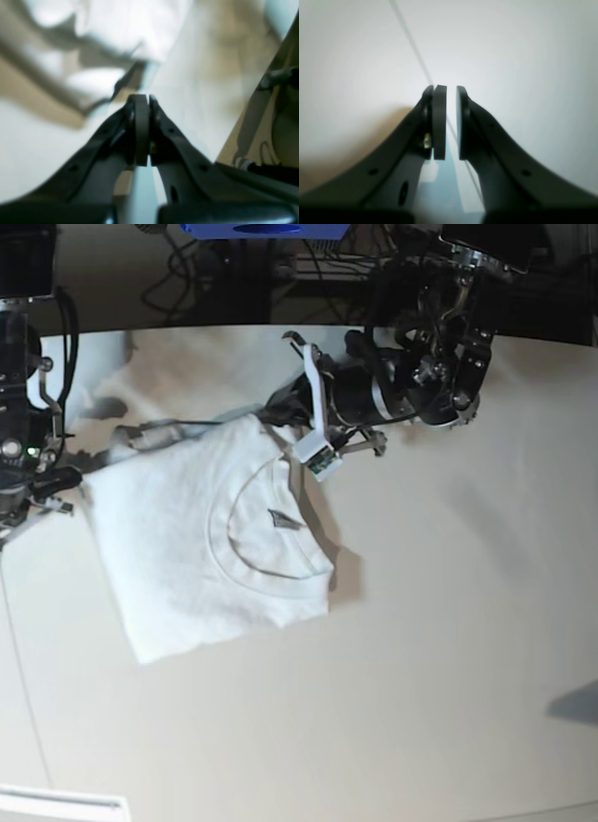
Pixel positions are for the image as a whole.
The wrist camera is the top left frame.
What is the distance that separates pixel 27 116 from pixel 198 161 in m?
0.094

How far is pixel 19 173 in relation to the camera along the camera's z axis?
92 millimetres

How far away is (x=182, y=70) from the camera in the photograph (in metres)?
0.134

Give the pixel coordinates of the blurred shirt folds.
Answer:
(112, 28)

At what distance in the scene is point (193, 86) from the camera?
0.454 ft

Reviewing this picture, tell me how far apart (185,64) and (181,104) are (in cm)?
3.2

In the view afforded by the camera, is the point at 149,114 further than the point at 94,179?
Yes

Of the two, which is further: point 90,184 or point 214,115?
point 214,115

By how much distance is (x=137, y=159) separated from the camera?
10.1cm

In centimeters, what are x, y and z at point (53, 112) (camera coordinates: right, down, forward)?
(-5.7, 0.0, 9.8)

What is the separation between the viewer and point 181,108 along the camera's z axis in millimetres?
134

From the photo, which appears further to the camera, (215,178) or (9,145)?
(9,145)

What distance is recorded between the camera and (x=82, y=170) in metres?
0.061

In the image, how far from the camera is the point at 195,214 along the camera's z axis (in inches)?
1.50

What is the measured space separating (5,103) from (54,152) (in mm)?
38

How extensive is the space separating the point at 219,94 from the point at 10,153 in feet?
0.514

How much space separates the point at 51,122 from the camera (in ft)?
0.321

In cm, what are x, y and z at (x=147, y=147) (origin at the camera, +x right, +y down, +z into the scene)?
(-0.1, 2.1, 9.9)
